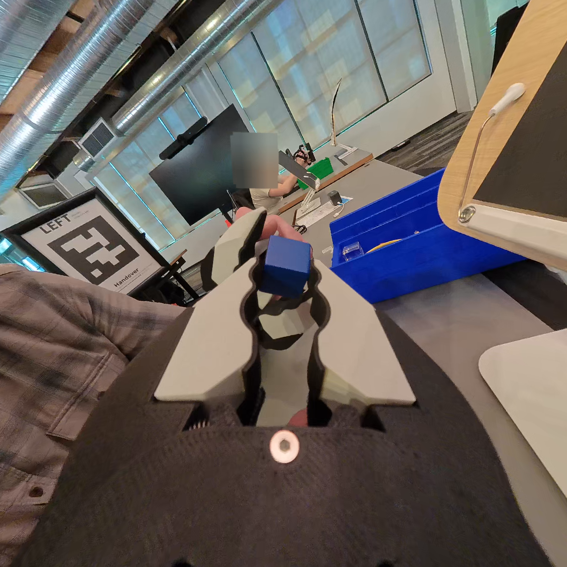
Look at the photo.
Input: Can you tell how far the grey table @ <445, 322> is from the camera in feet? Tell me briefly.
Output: I'd say 1.0 feet.
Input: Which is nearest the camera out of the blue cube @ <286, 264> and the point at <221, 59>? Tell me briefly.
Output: The blue cube @ <286, 264> is nearer.
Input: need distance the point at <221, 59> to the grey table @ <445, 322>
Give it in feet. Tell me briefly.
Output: Estimated: 17.9 feet.
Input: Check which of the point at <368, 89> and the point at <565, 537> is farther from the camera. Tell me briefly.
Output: The point at <368, 89> is deeper.
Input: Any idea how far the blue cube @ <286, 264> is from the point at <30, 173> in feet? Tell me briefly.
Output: They're about 21.8 feet apart.
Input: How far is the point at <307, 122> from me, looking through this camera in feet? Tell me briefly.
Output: It's 14.2 feet away.
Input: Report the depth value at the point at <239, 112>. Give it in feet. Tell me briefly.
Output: About 14.2 feet.
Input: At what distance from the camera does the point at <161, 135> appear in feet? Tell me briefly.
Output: Close to 15.3 feet.
